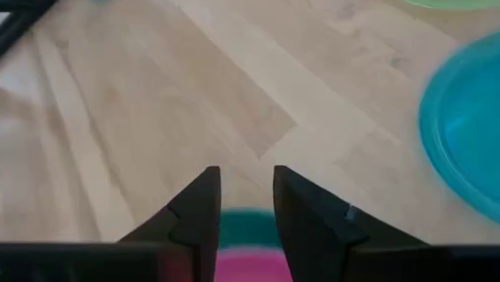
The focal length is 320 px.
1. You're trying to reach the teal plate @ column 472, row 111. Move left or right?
right
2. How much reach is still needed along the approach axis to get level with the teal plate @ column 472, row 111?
11.2 centimeters
